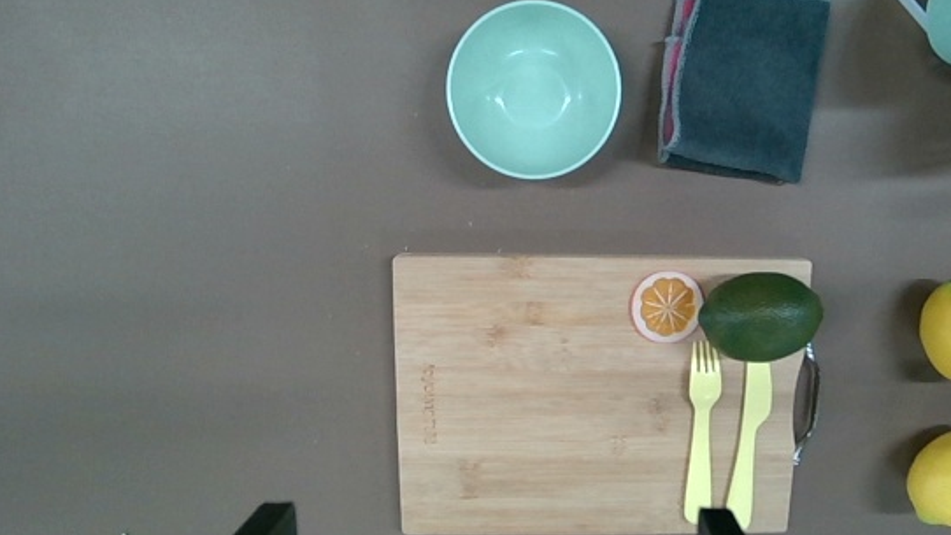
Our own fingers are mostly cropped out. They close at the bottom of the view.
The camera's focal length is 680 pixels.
(1) In the photo, does the orange slice appear to the left of the hand?
Solution: No.
(2) distance from fingertips to the cutting board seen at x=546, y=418? Tell me briefly.
Solution: The cutting board is 39.6 cm away.
(3) From the camera, how far is the orange slice? Tell me briefly.
Solution: 53.5 cm or so.
